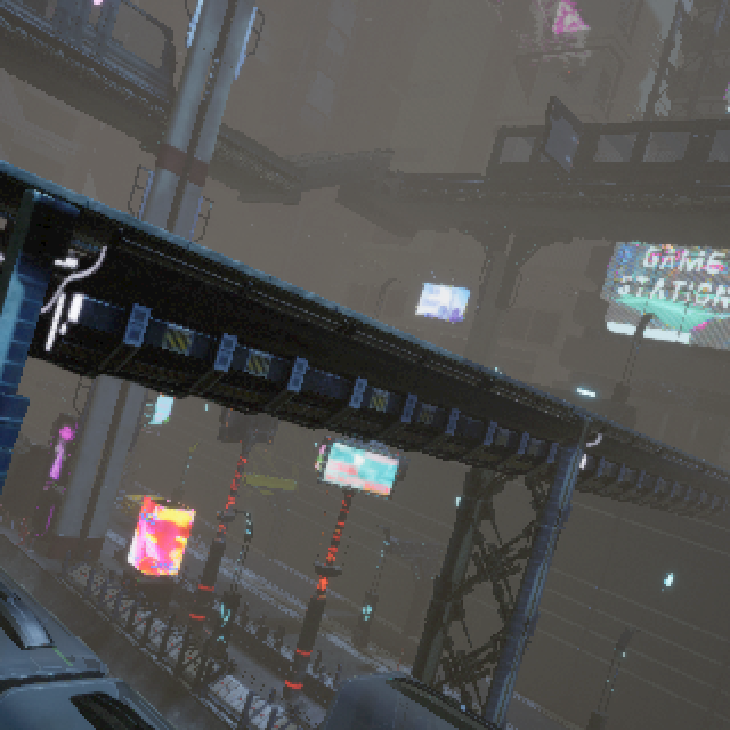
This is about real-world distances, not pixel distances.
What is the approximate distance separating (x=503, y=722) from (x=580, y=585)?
44.5ft

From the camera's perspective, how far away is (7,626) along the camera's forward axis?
1385 cm

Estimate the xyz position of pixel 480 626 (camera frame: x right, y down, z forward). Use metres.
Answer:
(5.59, 12.67, 33.61)

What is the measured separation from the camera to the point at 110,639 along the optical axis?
91.0ft

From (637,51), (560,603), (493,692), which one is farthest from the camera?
(637,51)

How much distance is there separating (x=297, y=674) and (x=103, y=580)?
425 inches

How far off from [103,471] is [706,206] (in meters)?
29.9

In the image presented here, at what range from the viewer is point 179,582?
33119 millimetres

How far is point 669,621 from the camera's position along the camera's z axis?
27.1 m

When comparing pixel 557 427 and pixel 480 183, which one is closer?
pixel 557 427

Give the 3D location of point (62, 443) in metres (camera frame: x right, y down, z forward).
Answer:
(-14.28, 4.07, 37.59)

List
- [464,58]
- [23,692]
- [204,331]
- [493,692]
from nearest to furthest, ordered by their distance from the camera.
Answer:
1. [204,331]
2. [23,692]
3. [493,692]
4. [464,58]

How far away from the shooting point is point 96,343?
33.6ft

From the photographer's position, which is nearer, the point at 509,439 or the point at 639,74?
the point at 509,439

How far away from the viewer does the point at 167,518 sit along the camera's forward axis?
41.2 metres

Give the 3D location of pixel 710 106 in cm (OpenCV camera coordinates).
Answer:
(2157, -1592, 4486)

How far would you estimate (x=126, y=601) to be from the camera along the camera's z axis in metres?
29.4

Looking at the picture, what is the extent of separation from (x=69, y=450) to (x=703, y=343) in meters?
33.6

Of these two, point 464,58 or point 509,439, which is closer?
point 509,439

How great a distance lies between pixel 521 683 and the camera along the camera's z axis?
31278 millimetres

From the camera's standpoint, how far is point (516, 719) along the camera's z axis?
27901 millimetres

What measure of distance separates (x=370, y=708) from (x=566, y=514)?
6900 mm

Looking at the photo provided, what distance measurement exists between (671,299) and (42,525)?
3563 centimetres
